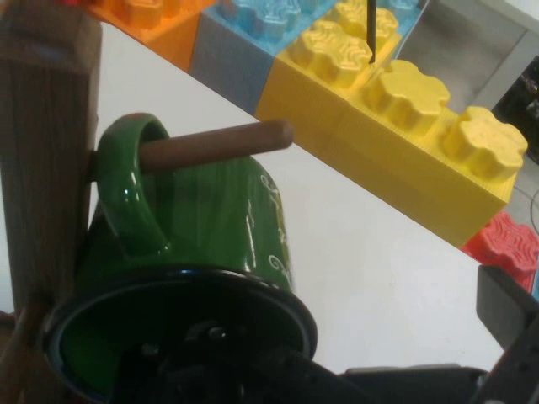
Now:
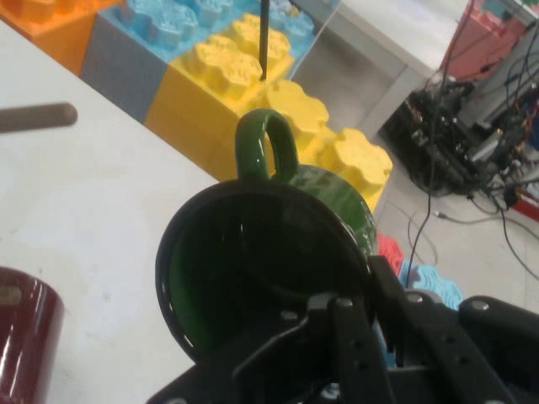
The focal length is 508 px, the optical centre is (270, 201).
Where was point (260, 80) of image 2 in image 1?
[370, 63]
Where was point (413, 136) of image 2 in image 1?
[529, 108]
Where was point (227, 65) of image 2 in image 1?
[336, 51]
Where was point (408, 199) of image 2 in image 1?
[526, 176]
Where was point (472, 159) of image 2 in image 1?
out of view
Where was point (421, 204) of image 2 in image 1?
out of view
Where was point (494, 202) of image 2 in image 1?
out of view
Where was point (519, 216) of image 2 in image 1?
out of view
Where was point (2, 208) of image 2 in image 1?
hidden
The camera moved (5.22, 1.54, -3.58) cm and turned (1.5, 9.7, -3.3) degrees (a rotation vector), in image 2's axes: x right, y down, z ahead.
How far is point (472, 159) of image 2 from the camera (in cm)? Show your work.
Same point in image 1: out of view, so can't triangulate
Depth ≈ 209.6 cm
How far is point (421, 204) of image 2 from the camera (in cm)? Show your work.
Same point in image 1: out of view, so can't triangulate
Depth ≈ 193.1 cm
